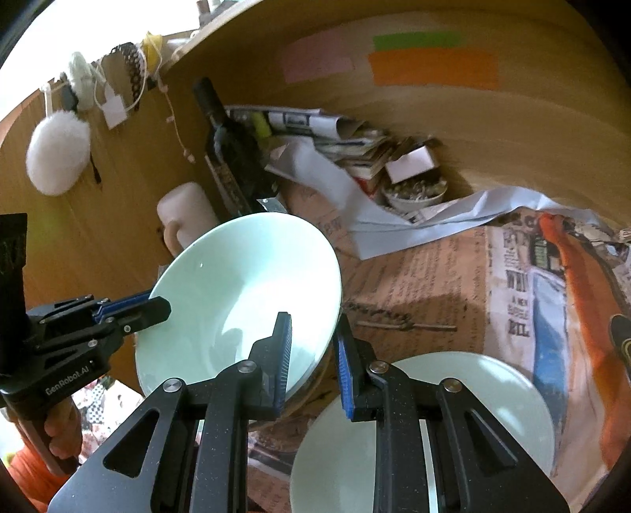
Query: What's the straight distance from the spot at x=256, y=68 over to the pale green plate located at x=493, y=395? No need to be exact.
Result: 62 cm
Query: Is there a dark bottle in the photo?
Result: Yes, there is.
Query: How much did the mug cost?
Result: The photo doesn't show the mug's price, so I can't tell.
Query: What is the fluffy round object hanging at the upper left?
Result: It is a white pom-pom or puff hanging by a strap.
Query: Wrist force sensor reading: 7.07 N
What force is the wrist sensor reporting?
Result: The wrist sensor is reporting 7.07 N.
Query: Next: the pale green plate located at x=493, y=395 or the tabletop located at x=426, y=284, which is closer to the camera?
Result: the pale green plate
